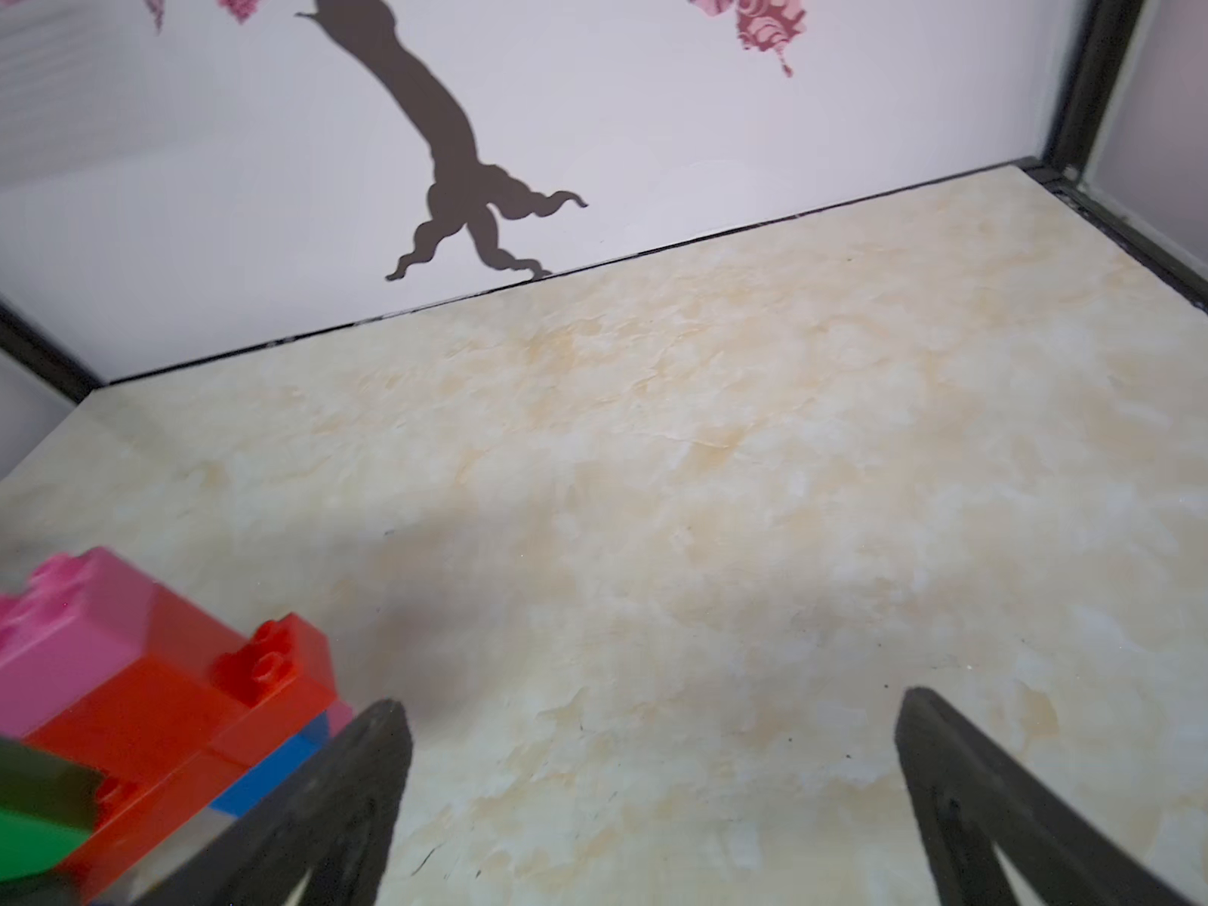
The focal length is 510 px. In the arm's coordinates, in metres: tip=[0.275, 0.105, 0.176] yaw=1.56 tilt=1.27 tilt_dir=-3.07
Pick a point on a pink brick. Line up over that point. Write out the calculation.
Pink brick: at (65, 646)
Going straight down, the gripper lands at: (759, 871)
Gap right in the picture ≈ -0.154 m
Gap up in the picture ≈ 0.024 m
Picture right, in the arm's axes = (cos(yaw), sin(yaw)) = (cos(1.56), sin(1.56)) = (0.011, 1.000)
Picture up, in the arm's axes = (-sin(yaw), cos(yaw)) = (-1.000, 0.011)
Move = gap right · picture right + gap up · picture up = -0.154 · (0.011, 1.000) + 0.024 · (-1.000, 0.011) = (-0.026, -0.154) m
Target = tip + move = (0.275, 0.105) + (-0.026, -0.154) = (0.249, -0.049) m
Distance to move = √((-0.026)² + (-0.154)²) = 0.156 m
Lined up before moving (within 0.02 m)? 0.156 ≥ 0.02, so no
